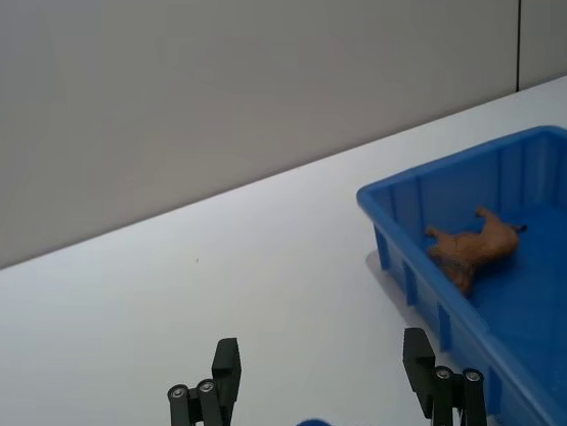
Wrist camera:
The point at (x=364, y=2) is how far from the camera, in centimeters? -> ~46.2 centimeters
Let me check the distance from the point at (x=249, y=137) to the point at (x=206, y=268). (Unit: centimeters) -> ~18.6 centimeters
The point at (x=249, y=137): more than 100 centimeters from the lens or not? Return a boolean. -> False
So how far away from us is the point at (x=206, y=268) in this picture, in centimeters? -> ~38.2 centimeters
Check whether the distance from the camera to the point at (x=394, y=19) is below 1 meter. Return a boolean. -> True
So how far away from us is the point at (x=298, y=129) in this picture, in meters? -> ~0.508 meters
